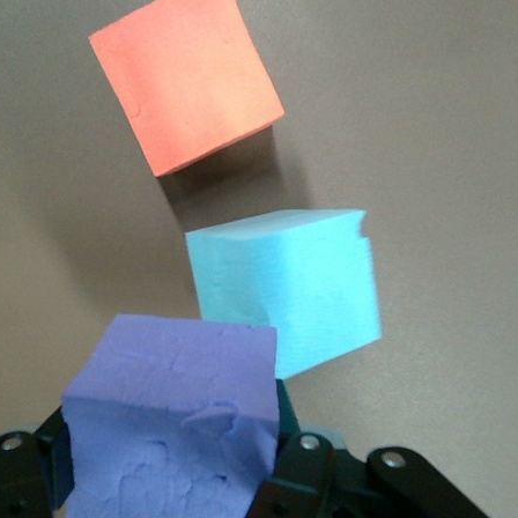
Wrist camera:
(1) Any idea how wide the orange block near (179, 60) is, in cm? Round it.
Solution: 6
(2) How far away from the viewer does the orange block near (179, 60) sit, in cm? Round it.
Solution: 18
(3) What's the camera's distance to the purple block near (172, 407), in cm? Round it.
Solution: 12
